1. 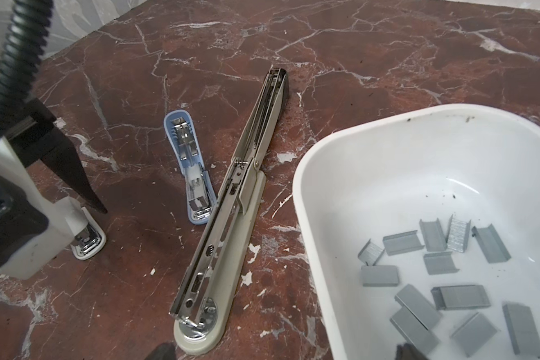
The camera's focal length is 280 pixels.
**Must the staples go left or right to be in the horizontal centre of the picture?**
left

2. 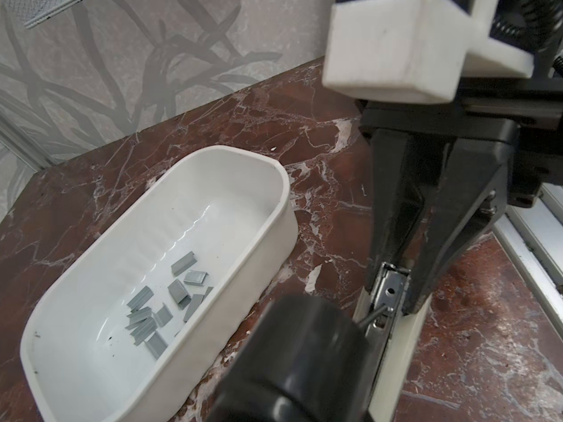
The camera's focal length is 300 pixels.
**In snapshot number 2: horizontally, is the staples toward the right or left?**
left

